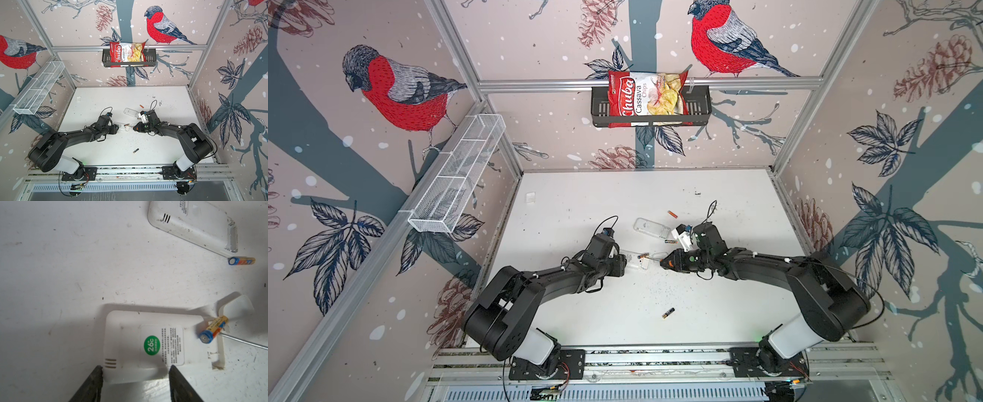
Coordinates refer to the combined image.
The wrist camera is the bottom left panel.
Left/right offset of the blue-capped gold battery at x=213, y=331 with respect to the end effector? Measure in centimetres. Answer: right: 7.5
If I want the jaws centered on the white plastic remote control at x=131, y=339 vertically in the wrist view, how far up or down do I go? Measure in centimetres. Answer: up: 2.0
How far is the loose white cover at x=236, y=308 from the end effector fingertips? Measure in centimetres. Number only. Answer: 15.3
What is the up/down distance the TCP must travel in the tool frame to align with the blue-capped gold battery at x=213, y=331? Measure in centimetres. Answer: up: 1.5
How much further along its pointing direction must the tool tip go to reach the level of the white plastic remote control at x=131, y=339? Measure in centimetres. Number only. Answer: 1.2
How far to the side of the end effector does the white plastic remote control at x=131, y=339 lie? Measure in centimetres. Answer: left: 0.2
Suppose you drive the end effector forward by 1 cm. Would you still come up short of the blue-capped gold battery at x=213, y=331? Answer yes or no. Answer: yes
